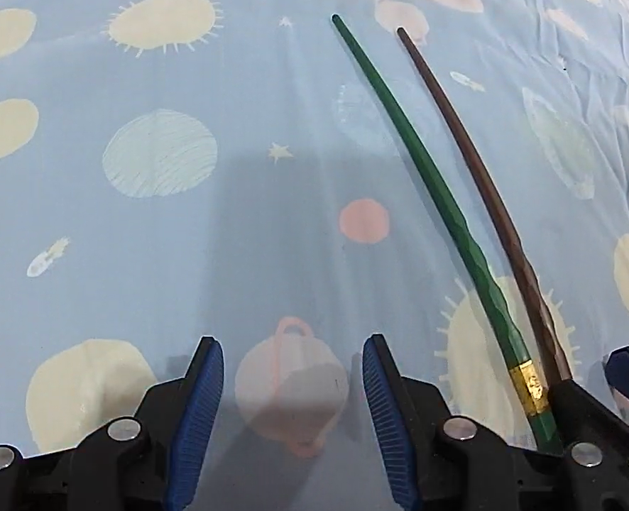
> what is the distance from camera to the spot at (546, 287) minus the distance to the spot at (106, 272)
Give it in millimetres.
23
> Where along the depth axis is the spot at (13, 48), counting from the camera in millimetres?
183
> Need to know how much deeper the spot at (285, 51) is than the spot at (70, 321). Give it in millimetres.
74
